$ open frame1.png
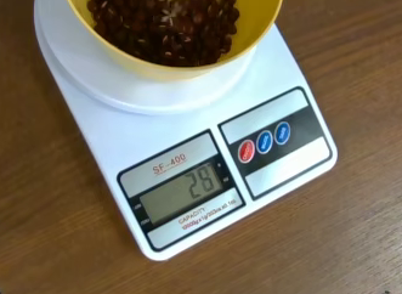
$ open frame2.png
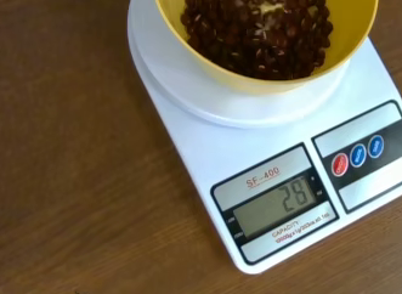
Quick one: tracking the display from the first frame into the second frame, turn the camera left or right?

right

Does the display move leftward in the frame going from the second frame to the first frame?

yes

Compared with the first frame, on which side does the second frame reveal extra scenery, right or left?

left

